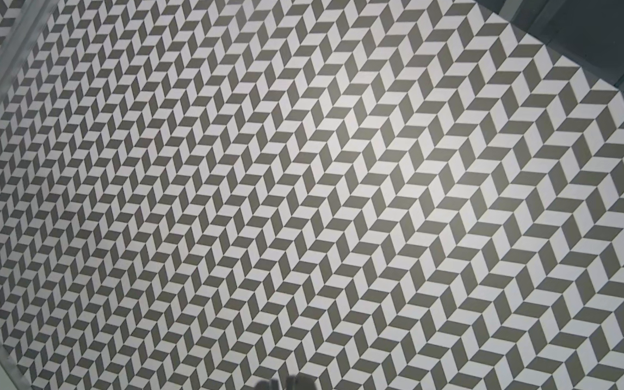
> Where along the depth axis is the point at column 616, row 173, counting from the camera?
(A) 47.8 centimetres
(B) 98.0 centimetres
(A) 47.8 centimetres
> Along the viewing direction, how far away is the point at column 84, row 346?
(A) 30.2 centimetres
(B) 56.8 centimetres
(B) 56.8 centimetres
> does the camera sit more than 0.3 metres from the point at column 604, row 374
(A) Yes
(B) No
(A) Yes
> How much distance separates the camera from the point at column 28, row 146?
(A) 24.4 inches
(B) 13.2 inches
(A) 24.4 inches
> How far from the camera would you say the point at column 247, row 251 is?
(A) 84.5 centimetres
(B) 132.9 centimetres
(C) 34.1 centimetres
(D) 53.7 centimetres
(D) 53.7 centimetres
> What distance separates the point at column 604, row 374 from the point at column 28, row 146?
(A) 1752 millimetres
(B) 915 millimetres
(B) 915 millimetres
